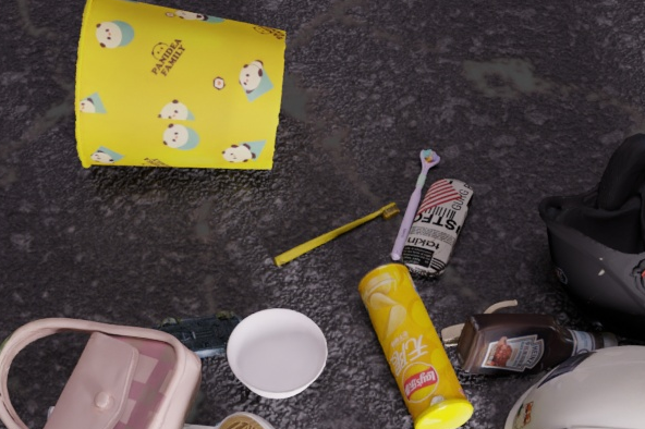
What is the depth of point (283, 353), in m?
1.169
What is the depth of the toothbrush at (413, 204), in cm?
135.5
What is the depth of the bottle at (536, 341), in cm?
120.7
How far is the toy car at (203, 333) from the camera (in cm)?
123.7
